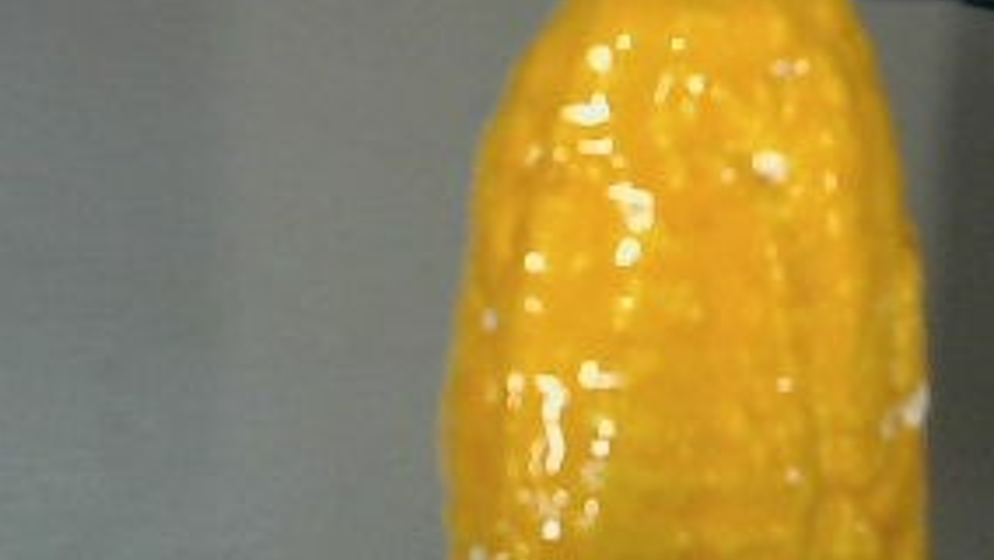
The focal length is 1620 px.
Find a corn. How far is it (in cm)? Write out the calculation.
Pixel: (687, 330)
Edge pixels: (446, 467), (922, 467)
Size in pixels = 922 − 446 = 476 px
True size ≈ 3.6 cm
Depth = focal length × true size / size in pixels = 1620 × 3.6 / 476 = 12.3 cm
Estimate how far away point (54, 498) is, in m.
0.248
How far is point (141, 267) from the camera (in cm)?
24.5
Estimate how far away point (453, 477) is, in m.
0.126
